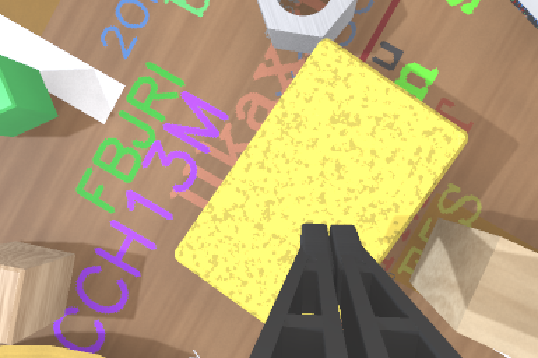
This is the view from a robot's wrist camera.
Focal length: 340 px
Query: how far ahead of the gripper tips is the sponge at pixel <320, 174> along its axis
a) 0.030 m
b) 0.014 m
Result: a) 0.030 m
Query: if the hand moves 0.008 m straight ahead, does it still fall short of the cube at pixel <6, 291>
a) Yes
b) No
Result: a) Yes
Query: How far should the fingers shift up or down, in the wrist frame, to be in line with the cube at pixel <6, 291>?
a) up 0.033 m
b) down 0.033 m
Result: b) down 0.033 m
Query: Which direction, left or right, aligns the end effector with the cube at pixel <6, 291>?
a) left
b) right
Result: a) left
